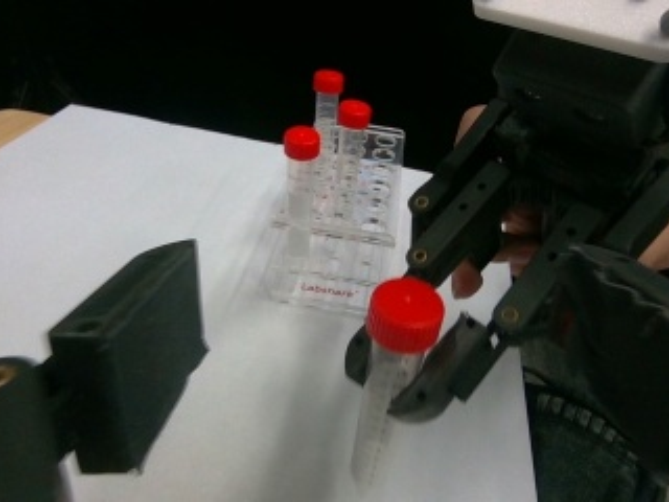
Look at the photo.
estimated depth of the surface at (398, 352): 132 millimetres.
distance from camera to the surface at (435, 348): 148 millimetres.
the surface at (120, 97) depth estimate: 1208 millimetres.
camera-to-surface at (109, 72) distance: 1168 millimetres.
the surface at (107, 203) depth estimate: 399 millimetres.
